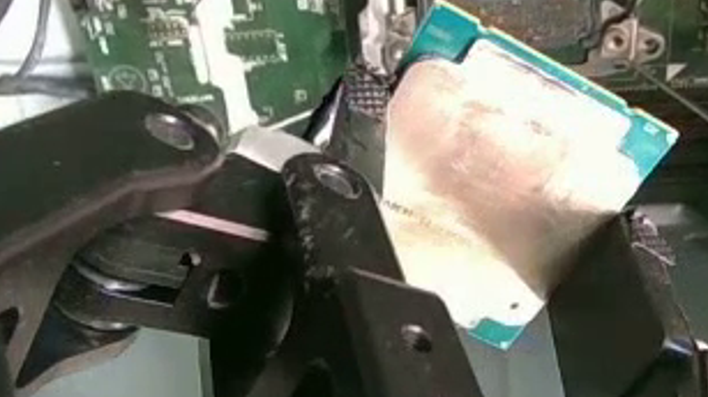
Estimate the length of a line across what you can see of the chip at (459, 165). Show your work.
Physical span ~ 3.7 cm
Endpoints: (382, 121), (582, 236)
Span in the image = sqrt((582 - 382)**2 + (236 - 121)**2) = 231 px
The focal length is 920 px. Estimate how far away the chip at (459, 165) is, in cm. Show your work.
Depth = focal length * physical span / span in the image = 920 * 3.7 / 231 = 14.7 cm
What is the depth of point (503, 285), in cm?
15.1
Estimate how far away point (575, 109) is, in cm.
14.0
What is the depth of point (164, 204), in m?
0.10
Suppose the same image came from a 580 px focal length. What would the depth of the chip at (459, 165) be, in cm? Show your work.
Depth = focal length * physical span / span in the image = 580 * 3.7 / 231 = 9.3 cm
